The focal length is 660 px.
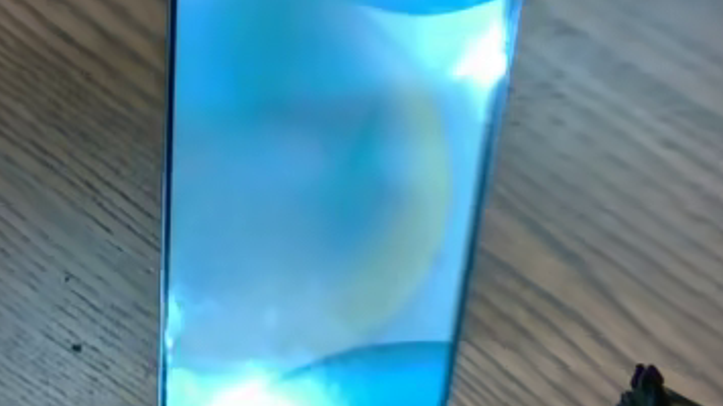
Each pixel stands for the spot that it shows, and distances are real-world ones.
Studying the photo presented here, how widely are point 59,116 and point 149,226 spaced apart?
0.036 m

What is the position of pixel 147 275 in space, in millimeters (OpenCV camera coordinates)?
(-59, 20, 177)

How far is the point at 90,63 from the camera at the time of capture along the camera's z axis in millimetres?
160

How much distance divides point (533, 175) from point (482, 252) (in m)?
0.024

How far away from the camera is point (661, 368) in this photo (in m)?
0.187

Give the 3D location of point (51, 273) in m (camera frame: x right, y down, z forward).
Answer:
(-0.085, 0.019, 0.176)

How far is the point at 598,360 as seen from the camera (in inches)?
7.34

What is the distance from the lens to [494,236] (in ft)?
0.575

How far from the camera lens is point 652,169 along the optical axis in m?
0.170

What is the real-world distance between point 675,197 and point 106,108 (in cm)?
14.6

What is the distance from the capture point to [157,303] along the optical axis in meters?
0.179

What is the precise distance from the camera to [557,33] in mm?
160

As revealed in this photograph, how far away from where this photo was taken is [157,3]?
0.511 ft

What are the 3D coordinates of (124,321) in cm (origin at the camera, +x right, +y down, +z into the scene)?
(-6.6, 3.3, 18.1)

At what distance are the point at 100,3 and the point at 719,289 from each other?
0.175 metres

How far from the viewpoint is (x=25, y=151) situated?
0.166 m
